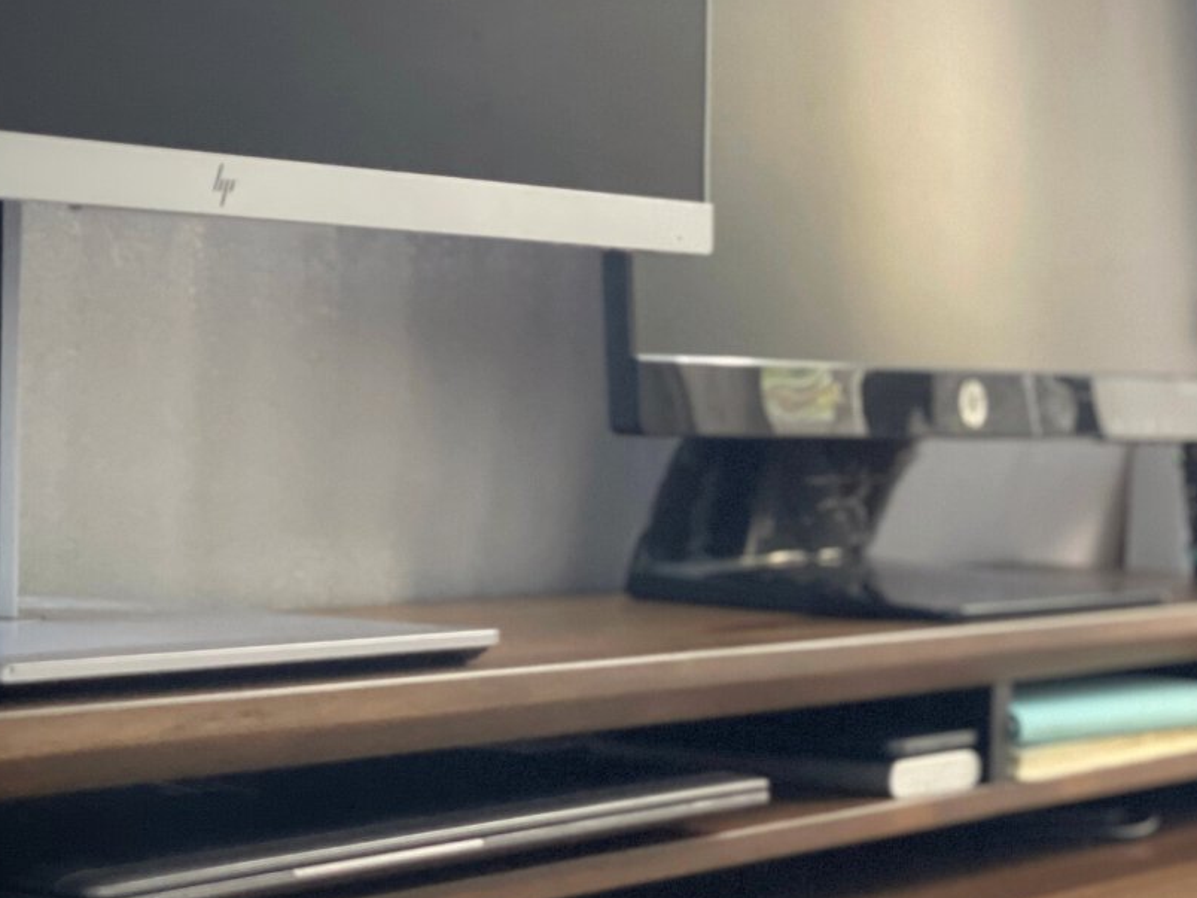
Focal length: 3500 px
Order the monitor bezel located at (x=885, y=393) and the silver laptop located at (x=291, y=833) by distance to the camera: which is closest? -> the silver laptop
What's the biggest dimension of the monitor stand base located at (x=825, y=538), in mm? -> Best guess, 235 mm.
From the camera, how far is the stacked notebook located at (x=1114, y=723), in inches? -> I'd say 60.5 in.
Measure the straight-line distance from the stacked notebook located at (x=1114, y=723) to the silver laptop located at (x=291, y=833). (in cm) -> Around 48.5 cm, point to point.
